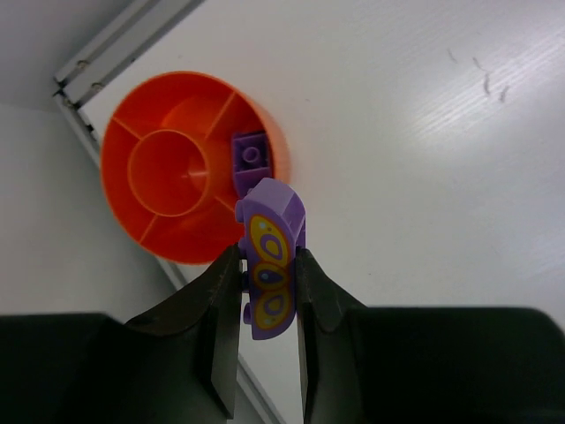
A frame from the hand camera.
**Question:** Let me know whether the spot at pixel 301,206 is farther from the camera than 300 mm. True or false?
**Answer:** False.

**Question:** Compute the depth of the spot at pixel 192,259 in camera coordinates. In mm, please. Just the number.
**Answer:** 283

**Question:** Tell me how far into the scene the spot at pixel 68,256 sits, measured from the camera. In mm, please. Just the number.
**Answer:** 355

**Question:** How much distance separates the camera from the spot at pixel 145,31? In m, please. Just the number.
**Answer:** 0.366

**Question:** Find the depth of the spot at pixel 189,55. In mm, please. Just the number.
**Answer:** 346

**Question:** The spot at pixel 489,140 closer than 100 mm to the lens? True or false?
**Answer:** False.

